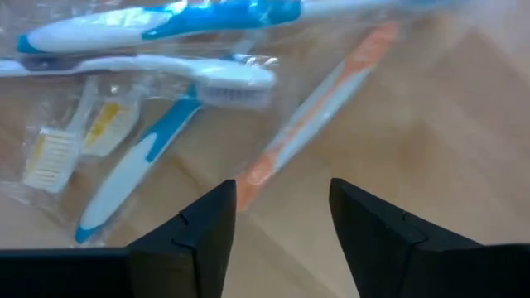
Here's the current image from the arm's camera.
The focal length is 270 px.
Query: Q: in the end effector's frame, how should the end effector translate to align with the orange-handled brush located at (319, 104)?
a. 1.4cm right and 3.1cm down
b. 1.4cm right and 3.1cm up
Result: b
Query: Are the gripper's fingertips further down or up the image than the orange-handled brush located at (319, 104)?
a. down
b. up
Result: a
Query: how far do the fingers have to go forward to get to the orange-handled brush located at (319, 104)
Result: 2.2cm
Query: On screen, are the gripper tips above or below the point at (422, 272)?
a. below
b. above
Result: b
